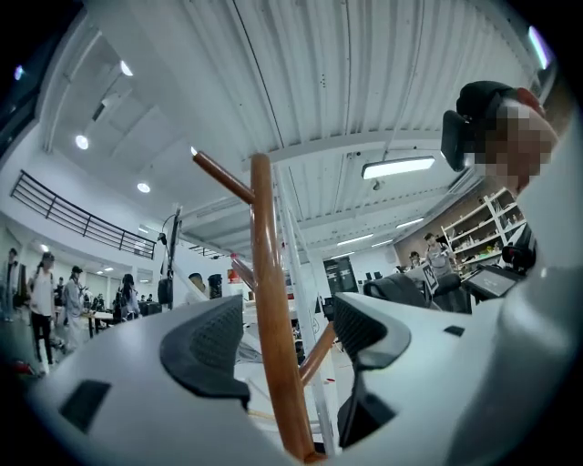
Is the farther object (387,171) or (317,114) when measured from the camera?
(387,171)

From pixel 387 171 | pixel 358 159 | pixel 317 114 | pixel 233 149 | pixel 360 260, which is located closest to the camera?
pixel 317 114

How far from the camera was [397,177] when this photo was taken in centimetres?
223.0

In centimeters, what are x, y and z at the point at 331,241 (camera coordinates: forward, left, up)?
(503.4, -151.8, -38.7)

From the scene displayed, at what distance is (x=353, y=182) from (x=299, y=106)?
64.50 inches

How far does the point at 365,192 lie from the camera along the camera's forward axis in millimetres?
2603

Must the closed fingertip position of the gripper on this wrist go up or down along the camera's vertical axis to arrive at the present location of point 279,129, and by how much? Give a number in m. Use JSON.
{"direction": "up", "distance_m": 1.083}

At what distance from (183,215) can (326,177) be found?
196.5cm

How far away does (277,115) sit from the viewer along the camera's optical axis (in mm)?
1046

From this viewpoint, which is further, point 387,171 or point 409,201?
point 409,201

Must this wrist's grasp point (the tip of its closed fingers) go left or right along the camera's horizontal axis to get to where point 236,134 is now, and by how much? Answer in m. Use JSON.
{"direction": "left", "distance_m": 0.542}

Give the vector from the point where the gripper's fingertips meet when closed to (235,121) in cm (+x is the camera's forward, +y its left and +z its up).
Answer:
(89.5, 51.5, 106.3)

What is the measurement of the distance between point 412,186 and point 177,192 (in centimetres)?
475.2

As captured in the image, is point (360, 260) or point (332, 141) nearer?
point (332, 141)

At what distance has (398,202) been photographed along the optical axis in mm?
3118

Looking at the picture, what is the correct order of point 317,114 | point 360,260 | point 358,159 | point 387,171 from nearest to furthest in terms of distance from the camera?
1. point 317,114
2. point 387,171
3. point 358,159
4. point 360,260

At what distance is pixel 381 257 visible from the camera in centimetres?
553.6

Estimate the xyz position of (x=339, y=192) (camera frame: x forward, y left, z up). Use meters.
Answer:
(2.460, -0.917, 0.739)

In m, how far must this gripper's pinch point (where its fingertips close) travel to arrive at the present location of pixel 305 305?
0.283

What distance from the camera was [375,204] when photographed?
3194mm

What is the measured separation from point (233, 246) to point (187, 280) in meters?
0.504

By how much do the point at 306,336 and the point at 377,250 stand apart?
663.7 centimetres

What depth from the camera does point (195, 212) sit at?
0.576 meters

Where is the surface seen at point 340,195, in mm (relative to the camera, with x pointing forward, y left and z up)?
(2554, -969, 713)

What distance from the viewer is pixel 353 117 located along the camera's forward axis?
1135mm

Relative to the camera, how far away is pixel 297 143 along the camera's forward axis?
1386 millimetres

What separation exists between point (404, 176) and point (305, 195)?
2.118 meters
